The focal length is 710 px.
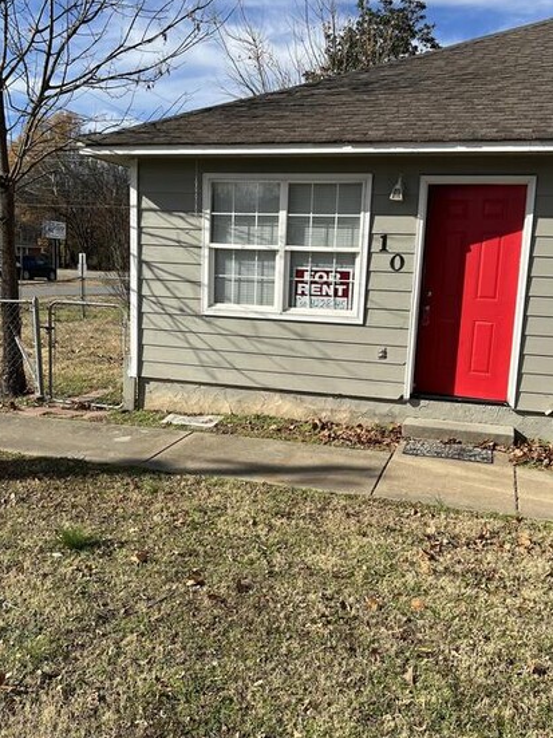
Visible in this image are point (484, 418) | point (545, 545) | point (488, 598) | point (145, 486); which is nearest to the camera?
point (488, 598)

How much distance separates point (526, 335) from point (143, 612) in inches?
187

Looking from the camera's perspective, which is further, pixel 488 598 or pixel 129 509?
pixel 129 509

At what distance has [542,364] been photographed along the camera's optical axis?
684 cm

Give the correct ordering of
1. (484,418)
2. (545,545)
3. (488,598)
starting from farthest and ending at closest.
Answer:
(484,418)
(545,545)
(488,598)

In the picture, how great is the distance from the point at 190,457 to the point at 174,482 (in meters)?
0.73

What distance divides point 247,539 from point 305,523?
1.67 feet

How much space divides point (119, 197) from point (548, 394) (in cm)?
1540

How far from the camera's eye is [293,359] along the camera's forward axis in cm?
761

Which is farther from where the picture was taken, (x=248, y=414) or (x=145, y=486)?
(x=248, y=414)

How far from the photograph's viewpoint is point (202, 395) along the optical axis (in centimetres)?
801

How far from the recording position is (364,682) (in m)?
3.05

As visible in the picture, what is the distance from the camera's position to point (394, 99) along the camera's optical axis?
7.67 m

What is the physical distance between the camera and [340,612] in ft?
11.9

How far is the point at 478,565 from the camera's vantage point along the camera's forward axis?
4.25 m

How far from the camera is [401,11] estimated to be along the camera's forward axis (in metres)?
27.1

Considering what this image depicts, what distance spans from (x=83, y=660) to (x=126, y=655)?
0.62 ft

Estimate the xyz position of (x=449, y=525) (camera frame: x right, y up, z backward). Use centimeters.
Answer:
(119, -108, -488)

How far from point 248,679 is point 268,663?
157mm

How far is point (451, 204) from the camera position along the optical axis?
7099mm

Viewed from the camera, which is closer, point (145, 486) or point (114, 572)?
point (114, 572)

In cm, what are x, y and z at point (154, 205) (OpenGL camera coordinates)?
(-134, 179, -784)

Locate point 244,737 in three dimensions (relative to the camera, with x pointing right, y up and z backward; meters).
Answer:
(-0.12, -1.42, -2.68)
